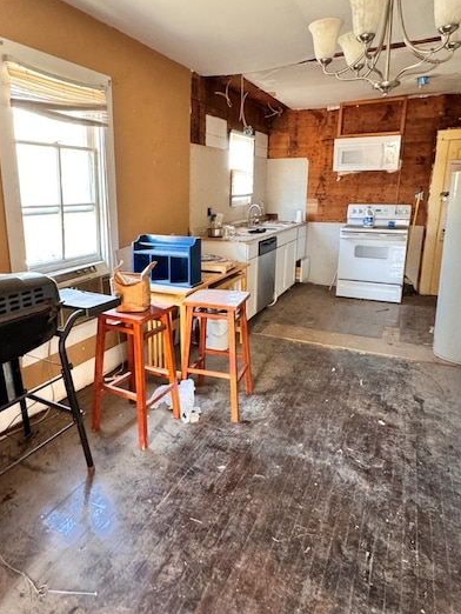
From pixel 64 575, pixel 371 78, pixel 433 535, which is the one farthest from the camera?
pixel 371 78

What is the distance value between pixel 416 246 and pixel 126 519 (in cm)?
494

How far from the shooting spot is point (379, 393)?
296cm

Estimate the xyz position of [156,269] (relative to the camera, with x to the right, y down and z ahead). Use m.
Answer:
(-0.52, -0.27, 2.74)

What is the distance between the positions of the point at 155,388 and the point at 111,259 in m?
0.98

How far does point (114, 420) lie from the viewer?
245 centimetres

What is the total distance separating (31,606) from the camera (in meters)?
1.38

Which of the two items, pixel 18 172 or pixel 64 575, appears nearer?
pixel 64 575

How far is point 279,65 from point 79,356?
2.94 metres

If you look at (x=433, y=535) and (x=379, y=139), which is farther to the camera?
(x=379, y=139)

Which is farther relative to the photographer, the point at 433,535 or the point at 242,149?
the point at 242,149

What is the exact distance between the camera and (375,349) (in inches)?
145

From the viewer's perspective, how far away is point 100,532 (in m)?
1.68

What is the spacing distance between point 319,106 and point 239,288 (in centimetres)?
341

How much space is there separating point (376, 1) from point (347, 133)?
425 cm

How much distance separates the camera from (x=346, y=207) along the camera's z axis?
5644mm

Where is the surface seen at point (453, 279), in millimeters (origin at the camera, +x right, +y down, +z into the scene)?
(1730, -238, 3371)

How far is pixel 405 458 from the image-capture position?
2.30m

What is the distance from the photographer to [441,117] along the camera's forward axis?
4.95 metres

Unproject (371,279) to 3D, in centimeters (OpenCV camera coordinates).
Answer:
(170, -37, 516)

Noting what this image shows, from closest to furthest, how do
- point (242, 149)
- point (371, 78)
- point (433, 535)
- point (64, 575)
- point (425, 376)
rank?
point (64, 575) < point (433, 535) < point (425, 376) < point (371, 78) < point (242, 149)

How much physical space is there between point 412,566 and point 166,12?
9.96 feet

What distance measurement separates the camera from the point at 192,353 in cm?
348
